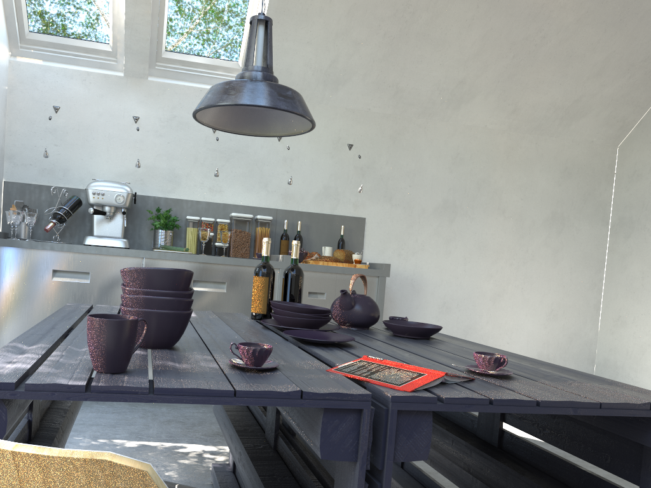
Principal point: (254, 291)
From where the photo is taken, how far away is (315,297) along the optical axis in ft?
13.4

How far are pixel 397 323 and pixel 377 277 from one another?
75.9 inches

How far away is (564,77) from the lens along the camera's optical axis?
4.52 meters

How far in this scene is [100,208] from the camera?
4039 millimetres

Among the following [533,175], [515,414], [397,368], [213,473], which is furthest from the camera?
[533,175]

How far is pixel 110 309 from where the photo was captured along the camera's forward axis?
2.30m

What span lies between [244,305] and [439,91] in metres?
2.42

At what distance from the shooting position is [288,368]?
4.28 feet

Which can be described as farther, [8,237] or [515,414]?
[8,237]

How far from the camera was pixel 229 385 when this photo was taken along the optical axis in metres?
1.09

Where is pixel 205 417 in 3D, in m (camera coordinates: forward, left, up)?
(3.60, 0.34, -0.82)

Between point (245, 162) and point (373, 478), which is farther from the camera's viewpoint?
point (245, 162)

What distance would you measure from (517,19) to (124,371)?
4314 mm

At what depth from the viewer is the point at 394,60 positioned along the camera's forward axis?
4297mm

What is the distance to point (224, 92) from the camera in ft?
5.82

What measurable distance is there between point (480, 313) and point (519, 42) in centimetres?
222

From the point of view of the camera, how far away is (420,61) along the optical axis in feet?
14.2

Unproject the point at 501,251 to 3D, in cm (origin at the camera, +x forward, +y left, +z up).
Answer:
(496, -219, 36)

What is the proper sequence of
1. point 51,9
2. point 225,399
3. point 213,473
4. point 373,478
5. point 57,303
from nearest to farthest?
point 225,399 → point 373,478 → point 213,473 → point 57,303 → point 51,9

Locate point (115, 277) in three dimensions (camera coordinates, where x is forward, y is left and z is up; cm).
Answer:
(379, 96, 10)

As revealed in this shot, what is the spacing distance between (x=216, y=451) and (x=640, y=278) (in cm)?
410

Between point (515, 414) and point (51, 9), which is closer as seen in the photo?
point (515, 414)

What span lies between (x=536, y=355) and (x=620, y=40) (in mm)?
2668
